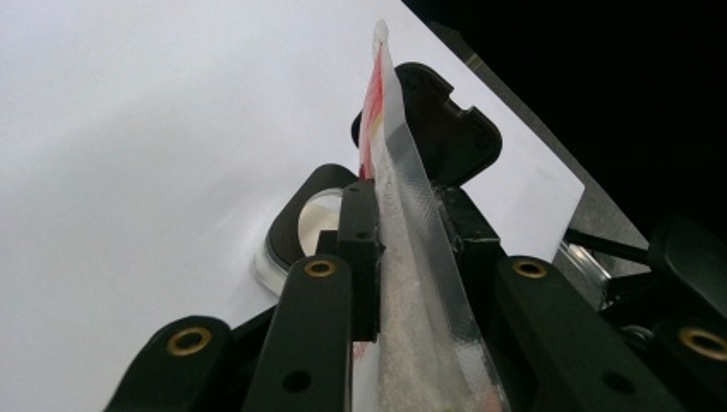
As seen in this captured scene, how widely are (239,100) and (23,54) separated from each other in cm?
14.4

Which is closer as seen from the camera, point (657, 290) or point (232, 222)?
point (232, 222)

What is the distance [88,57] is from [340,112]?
0.656ft

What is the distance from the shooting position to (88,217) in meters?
0.242

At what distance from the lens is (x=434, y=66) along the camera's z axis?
16.64 inches

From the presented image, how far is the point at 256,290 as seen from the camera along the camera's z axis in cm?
27.1

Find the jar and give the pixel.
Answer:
(300, 232)

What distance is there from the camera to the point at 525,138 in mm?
443

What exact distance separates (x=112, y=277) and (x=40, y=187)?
7.3 centimetres

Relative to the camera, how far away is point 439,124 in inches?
7.76

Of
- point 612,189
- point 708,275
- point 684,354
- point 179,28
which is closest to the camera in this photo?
point 684,354

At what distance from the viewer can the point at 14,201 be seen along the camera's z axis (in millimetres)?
229

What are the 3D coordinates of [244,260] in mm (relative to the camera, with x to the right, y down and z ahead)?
(-88, 40, 274)

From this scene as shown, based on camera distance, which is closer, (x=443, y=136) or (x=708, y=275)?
(x=443, y=136)

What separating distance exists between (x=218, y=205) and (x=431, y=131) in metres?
0.170

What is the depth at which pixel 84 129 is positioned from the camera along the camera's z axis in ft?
0.848

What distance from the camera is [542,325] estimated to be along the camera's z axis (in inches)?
2.38

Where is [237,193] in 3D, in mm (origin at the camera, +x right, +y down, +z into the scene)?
(-98, -10, 288)

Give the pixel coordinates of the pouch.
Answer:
[403, 258]

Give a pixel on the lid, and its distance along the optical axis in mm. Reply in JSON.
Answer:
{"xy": [446, 129], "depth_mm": 197}
